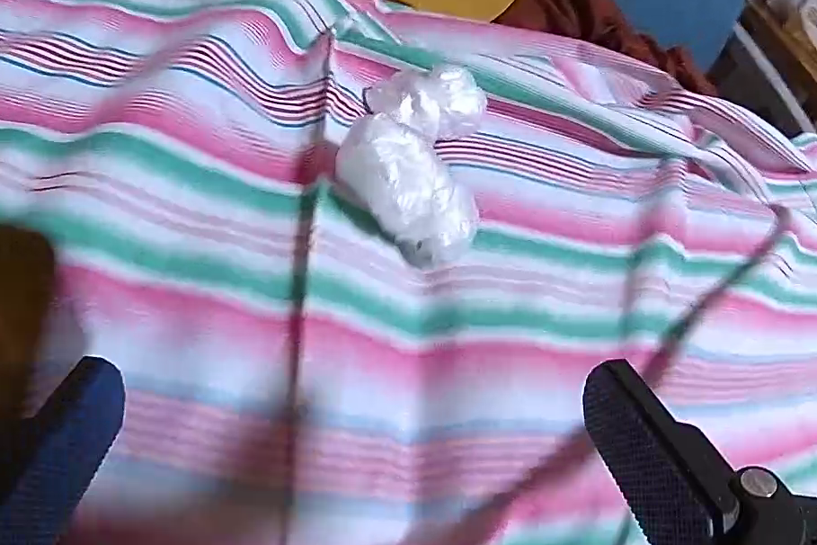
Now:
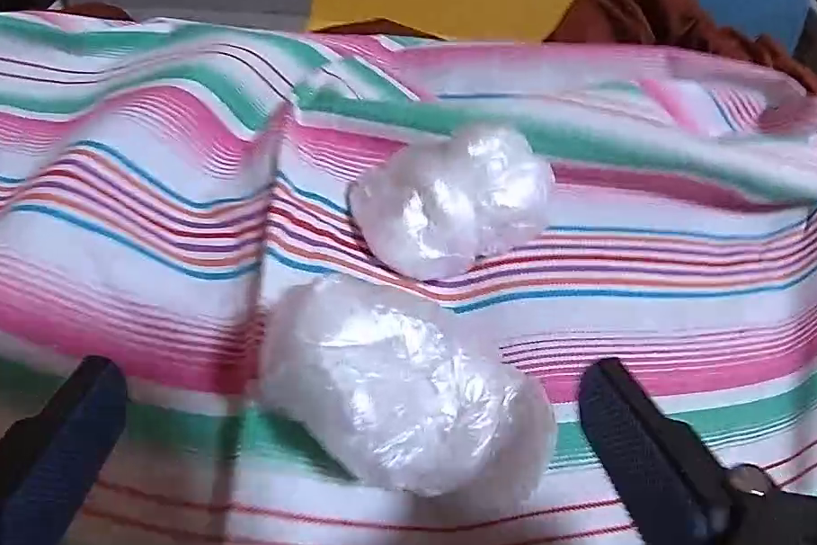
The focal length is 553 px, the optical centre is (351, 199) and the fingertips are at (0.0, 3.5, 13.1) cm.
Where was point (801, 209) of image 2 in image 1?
[656, 159]
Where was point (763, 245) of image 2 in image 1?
[623, 174]
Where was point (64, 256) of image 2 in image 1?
[203, 101]
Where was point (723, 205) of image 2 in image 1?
[600, 146]
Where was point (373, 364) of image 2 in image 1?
[400, 154]
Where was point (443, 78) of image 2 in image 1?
[418, 34]
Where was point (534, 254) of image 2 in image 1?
[469, 144]
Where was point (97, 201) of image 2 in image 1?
[219, 71]
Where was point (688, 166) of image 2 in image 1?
[575, 114]
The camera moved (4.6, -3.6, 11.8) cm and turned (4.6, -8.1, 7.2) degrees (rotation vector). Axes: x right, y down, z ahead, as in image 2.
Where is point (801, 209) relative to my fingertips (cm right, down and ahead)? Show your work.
Same point in image 1: (656, 159)
Lens distortion: too large to triangulate
Depth: about 19.6 cm
Right of the camera: about 21.2 cm
Down from the camera: about 0.5 cm
From the fingertips = (right, down, depth) - fingertips = (21.2, 0.5, 19.6) - (0.0, 3.5, 13.1) = (21.2, -3.0, 6.5) cm
Is that point where the fingertips would close? no
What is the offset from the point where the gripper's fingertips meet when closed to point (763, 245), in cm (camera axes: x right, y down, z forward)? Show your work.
Same point in image 1: (623, 174)
Lens distortion: too large to triangulate
Depth: about 18.8 cm
Right of the camera: about 17.7 cm
Down from the camera: about 2.0 cm
From the fingertips = (right, down, depth) - fingertips = (17.7, 2.0, 18.8) - (0.0, 3.5, 13.1) = (17.7, -1.5, 5.7) cm
Is that point where the fingertips would close? no
